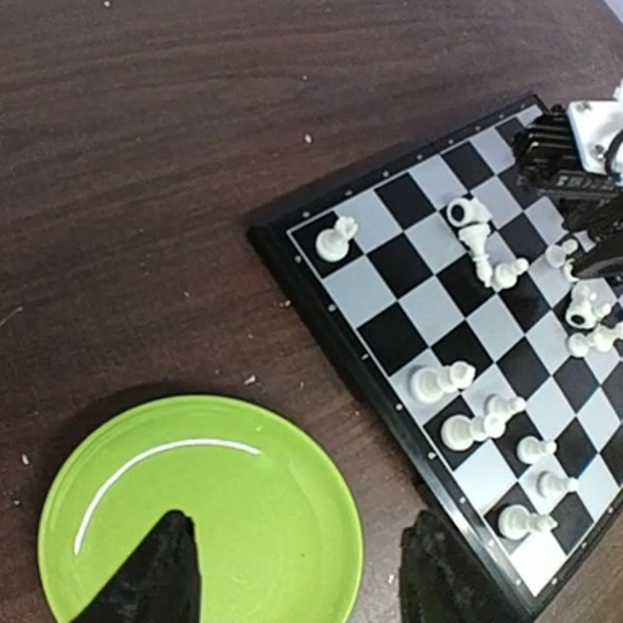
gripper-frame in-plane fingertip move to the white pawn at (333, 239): 2 cm right; 3 cm down.
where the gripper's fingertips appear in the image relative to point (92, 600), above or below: Above.
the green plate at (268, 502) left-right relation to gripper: Left.
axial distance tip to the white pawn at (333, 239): 21 cm.
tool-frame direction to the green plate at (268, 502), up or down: Down.
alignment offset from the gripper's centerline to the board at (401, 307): 6 cm right; 6 cm down.
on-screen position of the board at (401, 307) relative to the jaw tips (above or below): Above.
